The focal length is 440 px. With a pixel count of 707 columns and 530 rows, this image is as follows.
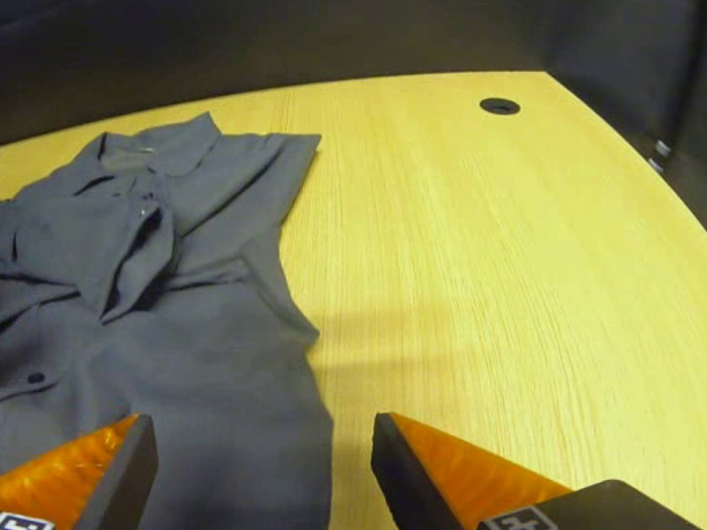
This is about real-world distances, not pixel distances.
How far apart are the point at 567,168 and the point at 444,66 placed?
0.316 metres

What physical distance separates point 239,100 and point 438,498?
0.661m

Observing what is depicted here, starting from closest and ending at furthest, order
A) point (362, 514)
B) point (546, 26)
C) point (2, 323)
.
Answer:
1. point (362, 514)
2. point (2, 323)
3. point (546, 26)

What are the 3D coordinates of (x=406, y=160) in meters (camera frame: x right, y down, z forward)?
(0.059, -0.124, 0.449)

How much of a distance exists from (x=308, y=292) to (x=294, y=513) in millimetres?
179

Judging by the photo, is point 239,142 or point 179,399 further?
point 239,142

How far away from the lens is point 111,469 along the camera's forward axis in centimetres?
9.5

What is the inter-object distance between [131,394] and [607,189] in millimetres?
464

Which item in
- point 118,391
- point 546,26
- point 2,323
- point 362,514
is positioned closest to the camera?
point 362,514

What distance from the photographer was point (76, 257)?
0.296 m

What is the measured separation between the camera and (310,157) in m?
0.435

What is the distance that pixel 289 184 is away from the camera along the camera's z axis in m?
0.401

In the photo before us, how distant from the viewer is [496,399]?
0.805ft

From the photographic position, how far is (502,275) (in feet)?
1.049

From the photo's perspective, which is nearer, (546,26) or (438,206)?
(438,206)

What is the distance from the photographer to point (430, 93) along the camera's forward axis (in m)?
0.576

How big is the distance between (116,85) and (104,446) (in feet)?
2.190

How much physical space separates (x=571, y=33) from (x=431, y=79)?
0.873 feet

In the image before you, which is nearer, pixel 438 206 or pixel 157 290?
pixel 157 290

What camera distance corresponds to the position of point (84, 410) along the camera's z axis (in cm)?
22.2

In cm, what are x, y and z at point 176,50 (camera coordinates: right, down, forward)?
(-24.4, -35.7, 52.4)

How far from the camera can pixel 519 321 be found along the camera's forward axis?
0.941 feet

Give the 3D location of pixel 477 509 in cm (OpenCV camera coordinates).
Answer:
(3.4, 6.7, 8.8)
